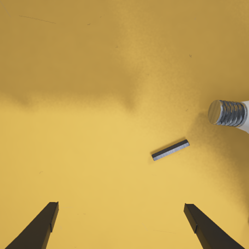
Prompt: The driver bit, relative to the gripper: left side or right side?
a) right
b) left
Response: a)

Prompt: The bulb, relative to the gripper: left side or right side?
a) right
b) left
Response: a)

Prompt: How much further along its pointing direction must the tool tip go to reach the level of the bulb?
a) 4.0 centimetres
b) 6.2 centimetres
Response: b)

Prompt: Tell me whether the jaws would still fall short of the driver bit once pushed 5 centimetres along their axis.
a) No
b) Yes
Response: b)

